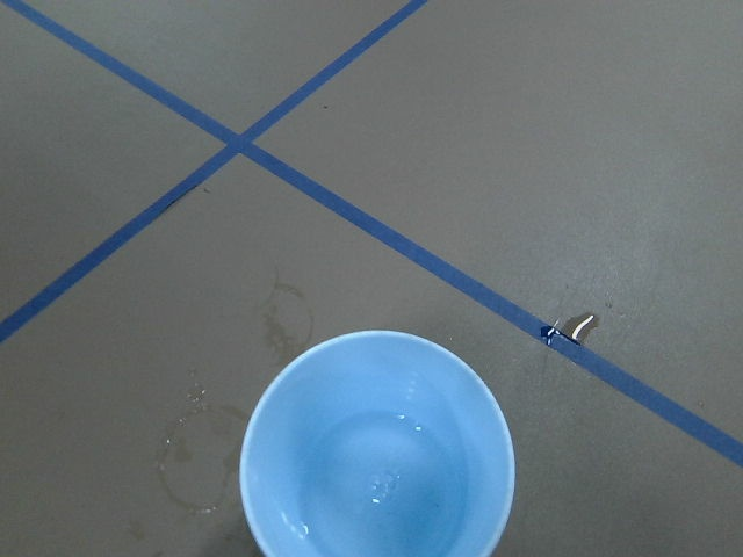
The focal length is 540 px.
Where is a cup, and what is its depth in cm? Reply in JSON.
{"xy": [377, 453], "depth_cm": 21.7}
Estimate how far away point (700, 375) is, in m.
0.247
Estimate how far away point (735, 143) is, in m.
0.319
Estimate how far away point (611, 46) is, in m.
0.364
